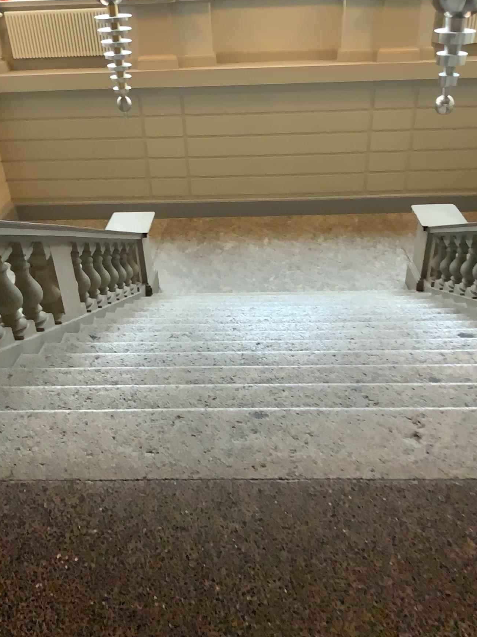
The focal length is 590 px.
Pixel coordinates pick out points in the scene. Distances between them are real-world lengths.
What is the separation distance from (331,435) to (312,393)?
1.52 feet

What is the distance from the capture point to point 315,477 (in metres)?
1.88

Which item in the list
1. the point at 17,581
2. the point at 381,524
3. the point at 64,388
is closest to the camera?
the point at 17,581

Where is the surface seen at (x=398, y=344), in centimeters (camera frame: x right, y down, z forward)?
(95, 15, 348)

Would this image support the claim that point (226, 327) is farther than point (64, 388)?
Yes

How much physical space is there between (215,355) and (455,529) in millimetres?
1849

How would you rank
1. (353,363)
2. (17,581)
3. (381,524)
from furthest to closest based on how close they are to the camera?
(353,363) → (381,524) → (17,581)

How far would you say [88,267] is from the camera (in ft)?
16.0

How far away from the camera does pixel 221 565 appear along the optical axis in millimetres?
1619

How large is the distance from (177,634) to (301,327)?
110 inches

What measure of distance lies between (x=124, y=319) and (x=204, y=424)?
2.29 metres

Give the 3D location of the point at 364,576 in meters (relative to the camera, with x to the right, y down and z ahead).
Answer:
(0.34, 0.69, 1.58)

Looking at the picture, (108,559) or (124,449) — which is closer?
(108,559)

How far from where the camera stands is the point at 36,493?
185cm

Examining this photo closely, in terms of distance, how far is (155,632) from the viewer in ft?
4.82

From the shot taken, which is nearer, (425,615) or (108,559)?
(425,615)

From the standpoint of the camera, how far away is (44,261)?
151 inches

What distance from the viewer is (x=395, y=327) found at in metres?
4.00

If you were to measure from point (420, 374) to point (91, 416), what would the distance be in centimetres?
150

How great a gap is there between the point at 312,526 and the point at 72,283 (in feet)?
9.47

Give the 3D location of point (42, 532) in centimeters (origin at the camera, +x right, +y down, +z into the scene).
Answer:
(-58, 62, 172)

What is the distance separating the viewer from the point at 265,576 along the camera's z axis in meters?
1.59

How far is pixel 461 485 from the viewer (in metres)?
1.84
